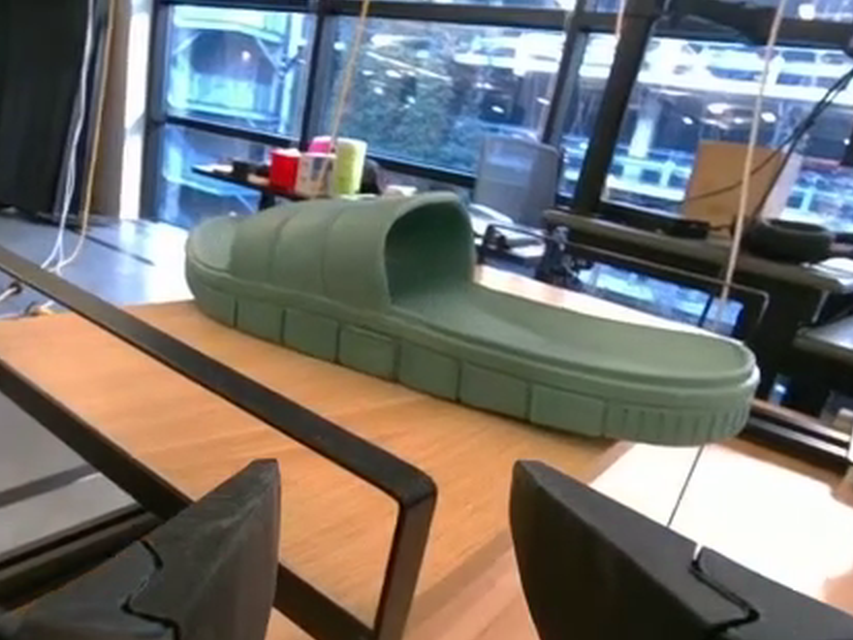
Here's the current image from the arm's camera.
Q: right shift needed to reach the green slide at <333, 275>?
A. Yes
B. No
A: B
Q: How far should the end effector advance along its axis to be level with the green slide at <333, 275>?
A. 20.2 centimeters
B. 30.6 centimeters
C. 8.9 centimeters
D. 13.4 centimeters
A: D
